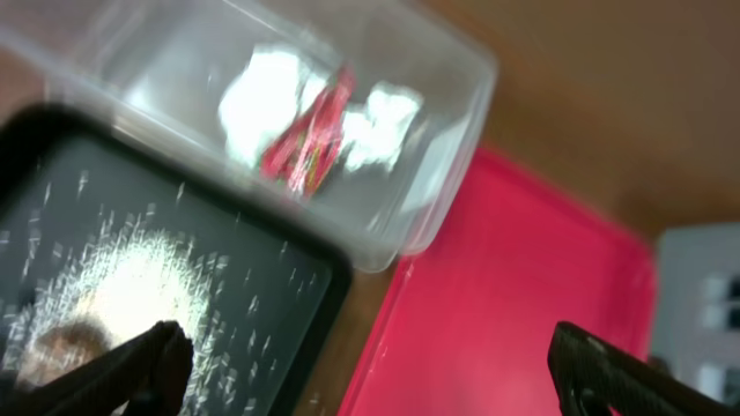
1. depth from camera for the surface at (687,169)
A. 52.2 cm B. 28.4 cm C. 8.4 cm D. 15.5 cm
A
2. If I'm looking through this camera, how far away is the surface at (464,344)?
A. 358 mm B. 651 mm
A
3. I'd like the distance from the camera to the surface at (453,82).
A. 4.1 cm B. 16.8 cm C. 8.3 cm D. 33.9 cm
D
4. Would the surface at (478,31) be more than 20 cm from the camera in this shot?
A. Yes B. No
A
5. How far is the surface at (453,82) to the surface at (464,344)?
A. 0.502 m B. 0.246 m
B
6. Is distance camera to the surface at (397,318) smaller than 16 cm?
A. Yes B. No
B
